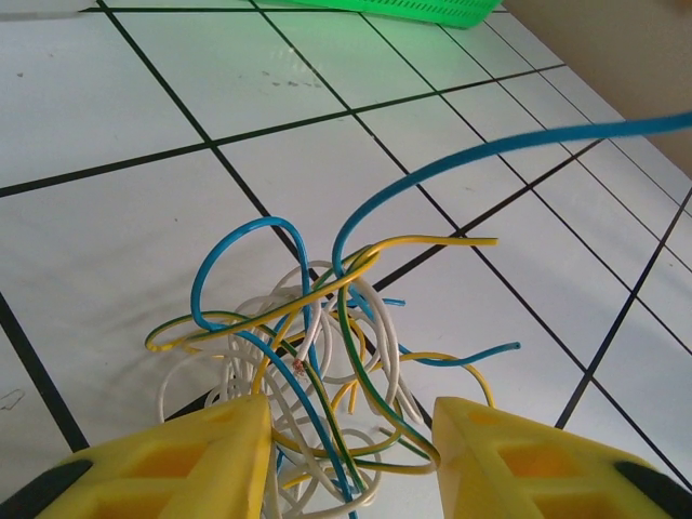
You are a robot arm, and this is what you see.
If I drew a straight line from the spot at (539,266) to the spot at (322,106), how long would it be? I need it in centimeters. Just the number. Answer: 16.2
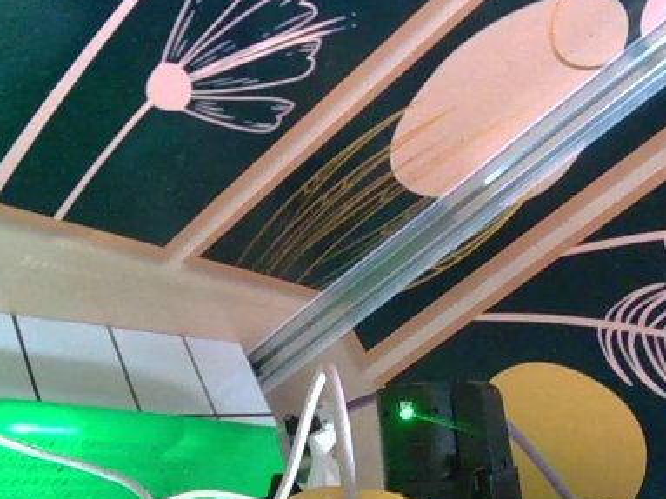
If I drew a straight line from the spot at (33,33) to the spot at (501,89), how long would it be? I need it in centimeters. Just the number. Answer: 40.7
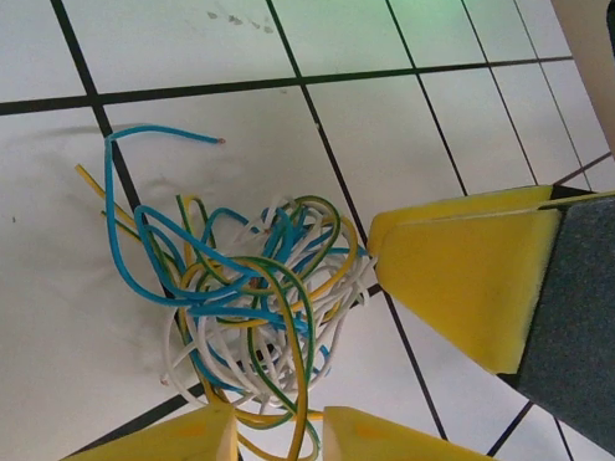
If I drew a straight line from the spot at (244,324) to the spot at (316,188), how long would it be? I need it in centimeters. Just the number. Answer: 8.7
